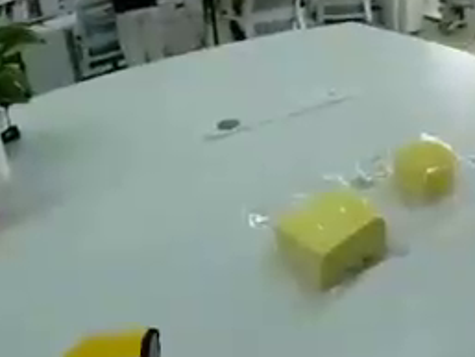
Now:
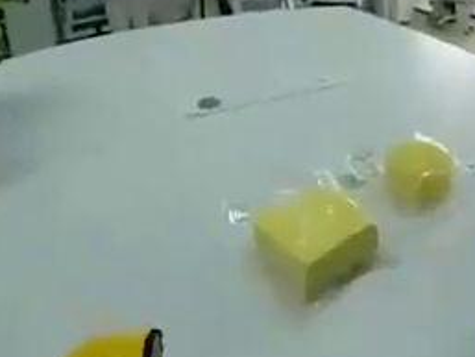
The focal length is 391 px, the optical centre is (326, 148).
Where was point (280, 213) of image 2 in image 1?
[296, 214]
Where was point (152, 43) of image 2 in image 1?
[168, 73]
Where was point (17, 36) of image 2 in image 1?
[36, 76]
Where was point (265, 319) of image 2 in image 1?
[287, 308]
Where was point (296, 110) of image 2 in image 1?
[309, 124]
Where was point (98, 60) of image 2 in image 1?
[117, 93]
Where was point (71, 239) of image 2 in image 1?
[108, 253]
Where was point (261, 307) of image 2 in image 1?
[283, 299]
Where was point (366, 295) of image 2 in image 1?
[379, 281]
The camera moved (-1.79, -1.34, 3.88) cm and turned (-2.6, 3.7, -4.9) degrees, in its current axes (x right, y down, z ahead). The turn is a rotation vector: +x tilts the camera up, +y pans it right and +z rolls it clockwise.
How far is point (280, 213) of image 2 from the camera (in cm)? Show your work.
In image 1: (296, 214)
Lens distortion: small
Without the rotation = (296, 214) rotated by (2.6, -3.7, 4.9) degrees = (266, 192)
Parallax in y = 192 - 213 = -21 px
Pixels from centre = 192 - 148 = 44 px
Depth = (focal length * move down - pixels from centre * move ahead) / parallax = (391 * (-1.34) - 44 * 3.88) / (-21) = (-523.94 - 170.72) / (-21) = -694.66 / (-21) = 33.1 cm
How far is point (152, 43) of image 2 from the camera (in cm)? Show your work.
In image 1: (168, 73)
Lens distortion: too large to triangulate
Depth ~ 87.6 cm
